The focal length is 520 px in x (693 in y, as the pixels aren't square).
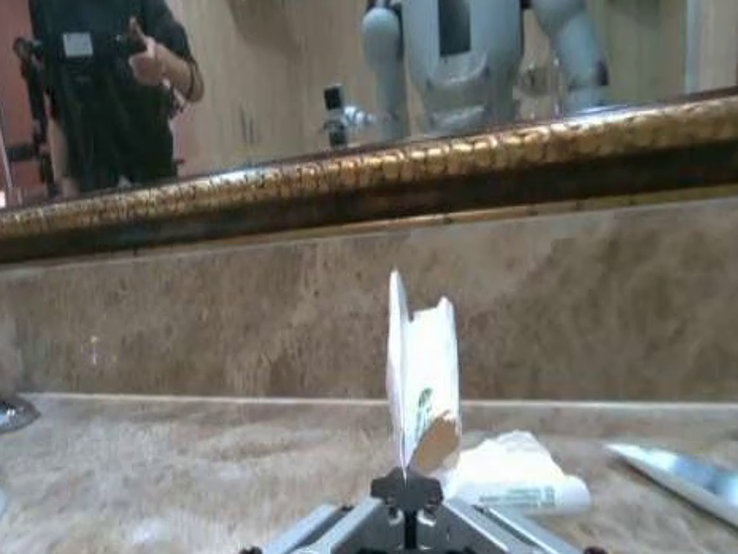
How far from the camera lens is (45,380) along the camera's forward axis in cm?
64.5

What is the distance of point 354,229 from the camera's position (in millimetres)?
480

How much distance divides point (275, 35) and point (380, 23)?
1411mm

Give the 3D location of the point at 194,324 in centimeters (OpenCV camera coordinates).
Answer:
(-18.7, 3.9, 55.5)

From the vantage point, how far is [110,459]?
47.1 cm

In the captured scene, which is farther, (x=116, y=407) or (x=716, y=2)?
(x=716, y=2)

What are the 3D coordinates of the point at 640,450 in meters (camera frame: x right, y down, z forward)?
(0.181, 0.087, 0.335)

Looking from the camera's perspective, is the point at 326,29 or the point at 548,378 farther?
the point at 326,29

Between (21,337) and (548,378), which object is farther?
(21,337)

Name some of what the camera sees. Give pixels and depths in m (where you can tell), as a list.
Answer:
- small white tube (513,475)
- sachet (422,370): 0.256 m

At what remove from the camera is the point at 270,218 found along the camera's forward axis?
50.4 cm

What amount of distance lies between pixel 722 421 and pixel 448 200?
246mm

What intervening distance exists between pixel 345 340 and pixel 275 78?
7.433 feet

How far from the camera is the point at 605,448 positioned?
0.369m

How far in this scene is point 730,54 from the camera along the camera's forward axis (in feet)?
4.443

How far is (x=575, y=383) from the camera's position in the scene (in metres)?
0.428

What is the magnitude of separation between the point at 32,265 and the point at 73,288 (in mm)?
67

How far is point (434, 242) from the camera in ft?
1.492
